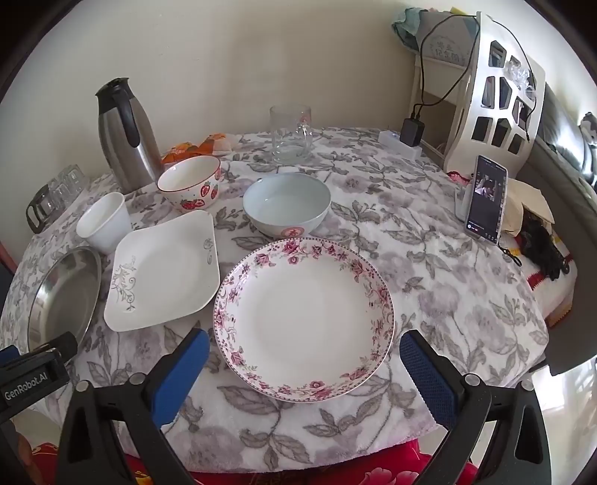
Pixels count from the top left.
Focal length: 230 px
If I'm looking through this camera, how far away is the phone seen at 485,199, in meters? 0.30 m.
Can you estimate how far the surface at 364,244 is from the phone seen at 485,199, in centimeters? 25 cm.
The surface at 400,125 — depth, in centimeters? 63 cm.
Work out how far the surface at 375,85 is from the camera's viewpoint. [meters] 0.51 m.
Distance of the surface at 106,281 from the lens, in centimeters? 26 cm.
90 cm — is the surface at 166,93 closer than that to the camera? Yes.
